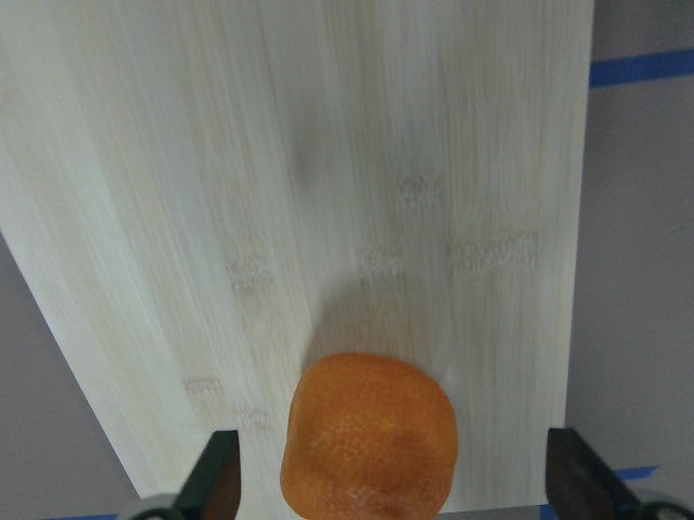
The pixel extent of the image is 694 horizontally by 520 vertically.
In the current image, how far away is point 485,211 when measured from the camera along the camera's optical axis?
0.667 feet

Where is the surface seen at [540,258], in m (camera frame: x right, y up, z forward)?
(0.081, 0.002, 0.214)

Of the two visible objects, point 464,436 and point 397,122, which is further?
point 464,436

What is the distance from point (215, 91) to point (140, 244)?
7.4 centimetres

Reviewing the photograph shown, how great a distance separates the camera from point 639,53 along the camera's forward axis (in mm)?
181

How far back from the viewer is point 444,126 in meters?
0.187

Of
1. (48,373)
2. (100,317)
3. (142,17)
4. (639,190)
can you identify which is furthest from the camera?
(48,373)

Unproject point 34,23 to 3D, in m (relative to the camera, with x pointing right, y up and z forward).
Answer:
(-0.107, 0.081, 0.170)

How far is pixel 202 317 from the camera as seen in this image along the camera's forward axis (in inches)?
9.07

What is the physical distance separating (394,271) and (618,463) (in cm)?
18.7

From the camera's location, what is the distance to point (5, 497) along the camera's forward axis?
30.8cm

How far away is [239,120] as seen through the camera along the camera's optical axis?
0.611 feet

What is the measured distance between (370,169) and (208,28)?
0.075m

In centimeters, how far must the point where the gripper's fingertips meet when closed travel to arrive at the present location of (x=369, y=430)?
2.9

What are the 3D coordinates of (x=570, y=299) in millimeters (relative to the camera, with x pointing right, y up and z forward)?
(98, -17, 224)

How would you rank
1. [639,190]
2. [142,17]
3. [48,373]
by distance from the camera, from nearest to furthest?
1. [142,17]
2. [639,190]
3. [48,373]

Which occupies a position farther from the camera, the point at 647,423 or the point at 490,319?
the point at 647,423

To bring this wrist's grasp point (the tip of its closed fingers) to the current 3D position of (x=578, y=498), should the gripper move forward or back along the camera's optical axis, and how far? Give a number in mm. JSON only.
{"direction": "back", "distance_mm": 36}

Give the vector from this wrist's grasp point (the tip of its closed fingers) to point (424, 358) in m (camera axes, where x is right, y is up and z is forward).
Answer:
(0.023, 0.012, 0.080)

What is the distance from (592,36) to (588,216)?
7.1 cm

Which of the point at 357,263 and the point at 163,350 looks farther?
the point at 163,350

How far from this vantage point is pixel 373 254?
0.213 m

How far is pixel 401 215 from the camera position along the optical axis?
0.670ft

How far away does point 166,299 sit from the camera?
226 millimetres

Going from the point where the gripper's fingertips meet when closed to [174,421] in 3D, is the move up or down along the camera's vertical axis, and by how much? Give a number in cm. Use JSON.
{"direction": "down", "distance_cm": 2.6}

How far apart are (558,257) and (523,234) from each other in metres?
0.020

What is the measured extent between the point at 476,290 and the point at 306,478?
105mm
